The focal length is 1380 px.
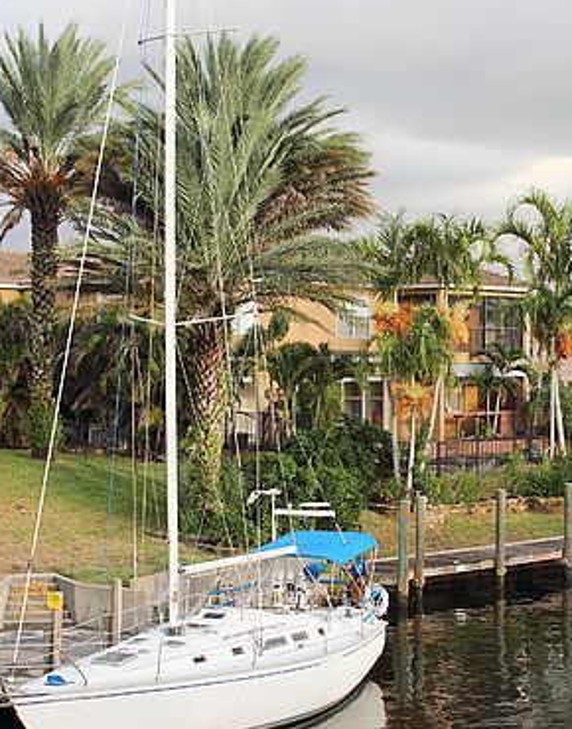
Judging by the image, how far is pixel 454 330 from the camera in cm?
4739

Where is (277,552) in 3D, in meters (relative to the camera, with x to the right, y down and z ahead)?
(-0.18, 3.92, 28.92)

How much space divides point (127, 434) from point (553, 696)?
2830cm

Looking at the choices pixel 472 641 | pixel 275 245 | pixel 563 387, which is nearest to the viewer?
pixel 472 641

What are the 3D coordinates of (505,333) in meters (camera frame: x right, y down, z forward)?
(10.49, -1.46, 65.57)

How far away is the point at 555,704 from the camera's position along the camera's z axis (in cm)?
2794

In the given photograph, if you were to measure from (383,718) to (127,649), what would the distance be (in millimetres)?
5901

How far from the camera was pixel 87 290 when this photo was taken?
43534 mm

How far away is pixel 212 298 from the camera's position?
39.2 meters

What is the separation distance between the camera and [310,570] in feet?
105

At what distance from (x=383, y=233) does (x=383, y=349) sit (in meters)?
4.76

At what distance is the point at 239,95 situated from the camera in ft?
131

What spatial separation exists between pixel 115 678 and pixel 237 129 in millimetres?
21328

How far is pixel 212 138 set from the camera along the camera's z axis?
1540 inches

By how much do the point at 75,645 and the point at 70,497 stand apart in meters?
15.1

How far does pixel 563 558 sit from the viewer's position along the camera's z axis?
1723 inches

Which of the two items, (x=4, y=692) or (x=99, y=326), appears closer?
(x=4, y=692)

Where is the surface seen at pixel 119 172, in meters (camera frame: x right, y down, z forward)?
(-5.00, -5.78, 41.68)

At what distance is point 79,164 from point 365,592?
61.8 ft

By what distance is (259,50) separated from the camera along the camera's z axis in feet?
135

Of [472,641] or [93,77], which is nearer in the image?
[472,641]

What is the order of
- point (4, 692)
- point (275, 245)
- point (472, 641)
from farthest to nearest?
point (275, 245), point (472, 641), point (4, 692)

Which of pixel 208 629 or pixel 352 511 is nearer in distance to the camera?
pixel 208 629
